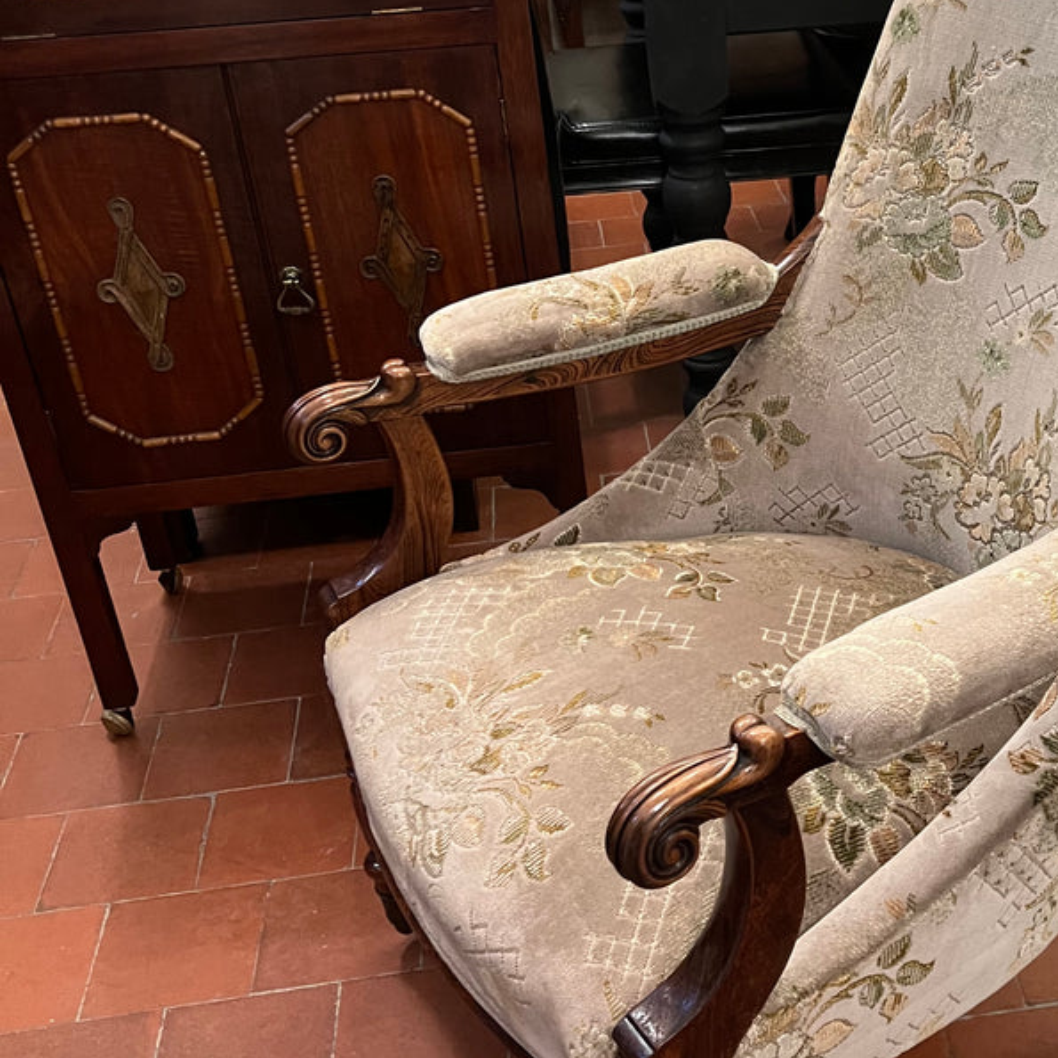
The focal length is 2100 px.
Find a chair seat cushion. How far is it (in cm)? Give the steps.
Position in the image: (578, 726)
Edge pixels: (386, 861), (950, 573)
Size in pixels = √((950 − 386)² + (861 − 573)²) = 633 px
Actual size ≈ 47.6 cm
Depth = focal length × actual size ÷ size in pixels = 2100 × 47.6 ÷ 633 = 157.9 cm
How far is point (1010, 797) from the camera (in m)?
1.49
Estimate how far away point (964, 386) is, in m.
1.73
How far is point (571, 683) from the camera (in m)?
1.60
